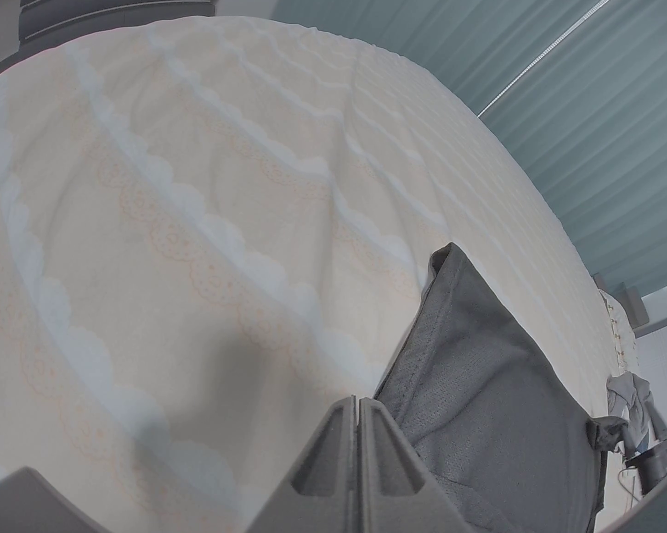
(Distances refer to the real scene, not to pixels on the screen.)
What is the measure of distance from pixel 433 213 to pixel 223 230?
0.178m

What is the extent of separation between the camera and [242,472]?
67 mm

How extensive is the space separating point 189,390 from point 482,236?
290mm

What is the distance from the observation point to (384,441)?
0.200 ft

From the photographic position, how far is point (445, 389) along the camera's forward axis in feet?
0.382

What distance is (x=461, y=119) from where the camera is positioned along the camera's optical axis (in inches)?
21.61

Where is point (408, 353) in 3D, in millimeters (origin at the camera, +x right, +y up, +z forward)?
(39, -45, 115)

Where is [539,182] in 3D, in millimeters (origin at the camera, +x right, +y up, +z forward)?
(1173, 511, 1047)

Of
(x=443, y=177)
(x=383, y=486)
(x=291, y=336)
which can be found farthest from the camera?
(x=443, y=177)

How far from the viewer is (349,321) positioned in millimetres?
119

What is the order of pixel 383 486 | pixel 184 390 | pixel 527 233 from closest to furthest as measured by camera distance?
pixel 383 486, pixel 184 390, pixel 527 233

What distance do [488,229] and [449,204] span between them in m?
0.076

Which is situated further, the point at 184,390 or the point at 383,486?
the point at 184,390

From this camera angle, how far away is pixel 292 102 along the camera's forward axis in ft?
0.658

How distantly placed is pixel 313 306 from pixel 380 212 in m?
0.093

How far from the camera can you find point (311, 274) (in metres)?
0.119

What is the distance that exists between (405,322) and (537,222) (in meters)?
0.574

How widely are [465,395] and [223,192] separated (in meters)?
0.185

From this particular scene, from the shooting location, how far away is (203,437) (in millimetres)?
68

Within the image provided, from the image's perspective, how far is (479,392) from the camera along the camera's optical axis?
13.0cm

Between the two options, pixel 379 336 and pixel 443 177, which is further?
pixel 443 177

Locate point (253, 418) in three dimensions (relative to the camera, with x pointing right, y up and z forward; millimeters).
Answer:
(-32, -57, 79)

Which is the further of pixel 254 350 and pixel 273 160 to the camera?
pixel 273 160
